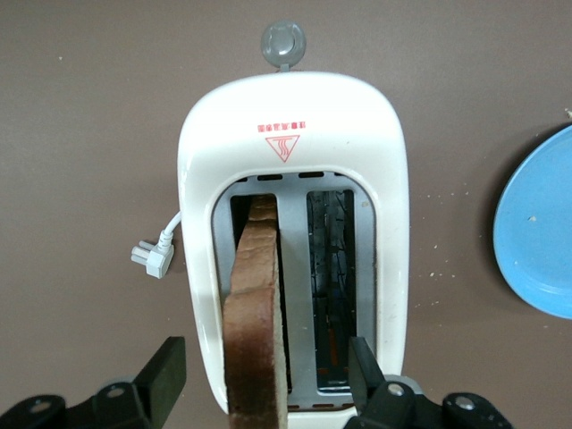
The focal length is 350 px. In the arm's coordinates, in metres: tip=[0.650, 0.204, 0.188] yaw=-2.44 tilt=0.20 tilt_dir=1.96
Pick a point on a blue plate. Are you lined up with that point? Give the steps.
Blue plate: pixel (541, 242)
Where the gripper would land: (267, 349)
Offset right in the image ≈ 0.249 m
Offset up in the image ≈ -0.017 m (as if seen from straight overhead; perspective puts the point's pixel above the landing spot)
Image right, in the arm's axes = (cos(yaw), sin(yaw)) = (cos(-2.44), sin(-2.44)) = (-0.764, -0.645)
Image up, in the arm's axes = (-sin(yaw), cos(yaw)) = (0.645, -0.764)
Move = offset right × image right + offset up × image up = 0.249 × (-0.764, -0.645) + (-0.017) × (0.645, -0.764) = (-0.201, -0.148) m
Goal = tip + move = (0.650, 0.204) + (-0.201, -0.148) = (0.449, 0.056) m
Length of the move = √((-0.201)² + (-0.148)²) = 0.250 m
Lined up (within 0.02 m)? 0.250 ≥ 0.02, so no
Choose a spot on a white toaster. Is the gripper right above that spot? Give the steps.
White toaster: pixel (295, 117)
Where the gripper would land: (267, 349)
Offset right in the image ≈ 0.014 m
Offset up in the image ≈ 0.106 m
Image right, in the arm's axes = (cos(yaw), sin(yaw)) = (cos(-2.44), sin(-2.44)) = (-0.764, -0.645)
Image up, in the arm's axes = (-sin(yaw), cos(yaw)) = (0.645, -0.764)
Move = offset right × image right + offset up × image up = 0.014 × (-0.764, -0.645) + 0.106 × (0.645, -0.764) = (0.058, -0.090) m
Goal = tip + move = (0.650, 0.204) + (0.058, -0.090) = (0.708, 0.114) m
Length of the move = √(0.058² + (-0.090)²) = 0.107 m
Lined up (within 0.02 m)? 0.107 ≥ 0.02, so no
